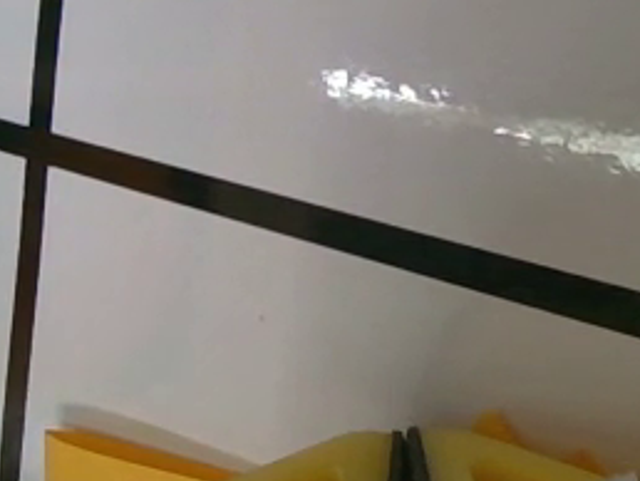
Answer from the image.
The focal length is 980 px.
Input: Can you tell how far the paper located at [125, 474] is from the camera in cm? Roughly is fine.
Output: 12 cm
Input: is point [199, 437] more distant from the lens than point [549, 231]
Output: Yes
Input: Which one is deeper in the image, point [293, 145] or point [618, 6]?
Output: Point [293, 145]
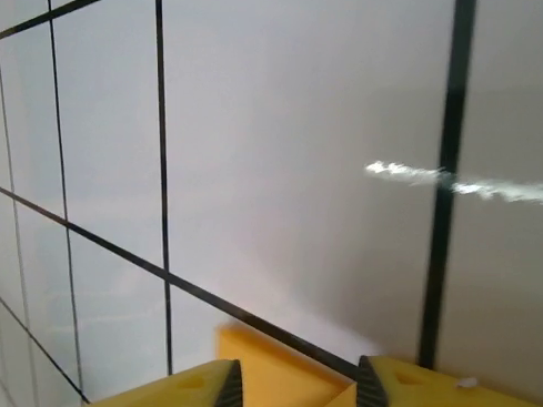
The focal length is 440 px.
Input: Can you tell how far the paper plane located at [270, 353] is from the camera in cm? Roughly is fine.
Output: 12 cm
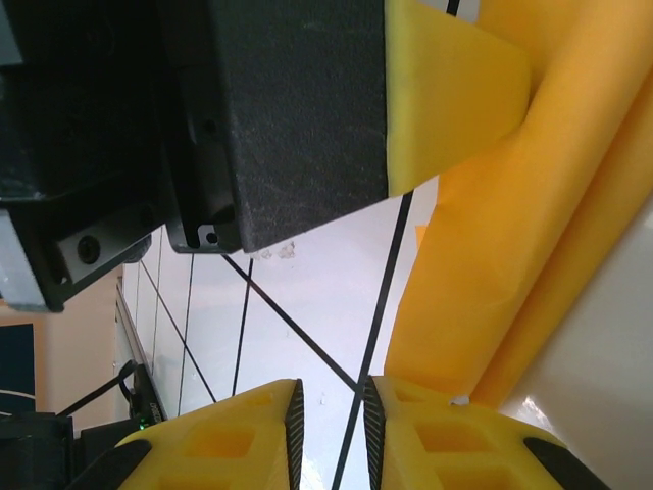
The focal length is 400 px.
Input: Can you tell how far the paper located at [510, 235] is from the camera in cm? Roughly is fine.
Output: 9 cm
